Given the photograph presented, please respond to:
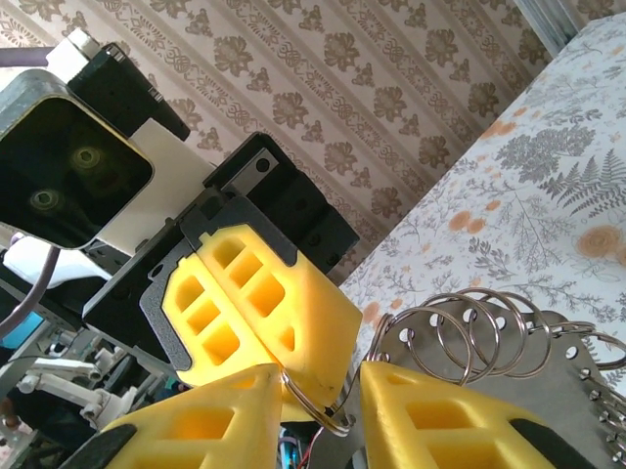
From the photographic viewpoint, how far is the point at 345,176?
0.771 metres

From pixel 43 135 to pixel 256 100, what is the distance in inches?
24.99

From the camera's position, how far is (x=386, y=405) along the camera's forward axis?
0.068 metres

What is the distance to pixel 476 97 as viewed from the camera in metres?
0.766

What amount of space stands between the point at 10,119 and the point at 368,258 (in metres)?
0.672

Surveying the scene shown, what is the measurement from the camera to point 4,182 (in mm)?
106

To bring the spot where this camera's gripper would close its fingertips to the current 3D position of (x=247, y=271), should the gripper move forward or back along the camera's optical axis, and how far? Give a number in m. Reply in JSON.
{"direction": "forward", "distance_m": 0.027}

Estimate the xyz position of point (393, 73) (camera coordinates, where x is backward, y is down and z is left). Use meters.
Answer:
(-0.725, -0.306, -0.148)

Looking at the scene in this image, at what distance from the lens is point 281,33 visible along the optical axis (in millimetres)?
672

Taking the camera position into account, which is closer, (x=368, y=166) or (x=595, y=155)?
(x=595, y=155)

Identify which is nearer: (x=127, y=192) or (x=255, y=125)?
(x=127, y=192)

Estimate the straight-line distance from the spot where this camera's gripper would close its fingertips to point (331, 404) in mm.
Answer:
9

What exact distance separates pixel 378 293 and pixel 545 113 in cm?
39.2

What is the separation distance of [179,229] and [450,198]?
586mm

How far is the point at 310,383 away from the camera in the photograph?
0.311ft

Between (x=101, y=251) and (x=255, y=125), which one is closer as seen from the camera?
(x=101, y=251)

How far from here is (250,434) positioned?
6.1 cm

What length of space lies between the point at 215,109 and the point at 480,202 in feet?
1.584

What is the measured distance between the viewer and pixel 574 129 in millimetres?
526

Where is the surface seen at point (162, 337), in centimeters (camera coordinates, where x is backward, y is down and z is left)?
(-11.8, 3.2, 4.7)

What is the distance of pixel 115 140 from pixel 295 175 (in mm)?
73

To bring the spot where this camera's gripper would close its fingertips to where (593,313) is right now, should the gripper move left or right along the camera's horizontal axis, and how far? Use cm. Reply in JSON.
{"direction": "right", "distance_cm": 25.5}

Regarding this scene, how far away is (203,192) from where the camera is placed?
0.150 m

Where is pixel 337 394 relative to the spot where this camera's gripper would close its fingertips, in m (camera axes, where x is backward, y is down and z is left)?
(-0.007, 0.007, -0.005)

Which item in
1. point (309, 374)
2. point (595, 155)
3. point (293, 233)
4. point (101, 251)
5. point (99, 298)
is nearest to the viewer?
point (309, 374)

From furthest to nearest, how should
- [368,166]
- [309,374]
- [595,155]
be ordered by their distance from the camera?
1. [368,166]
2. [595,155]
3. [309,374]

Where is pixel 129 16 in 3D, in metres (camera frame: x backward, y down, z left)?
(-0.627, -0.362, 0.309)
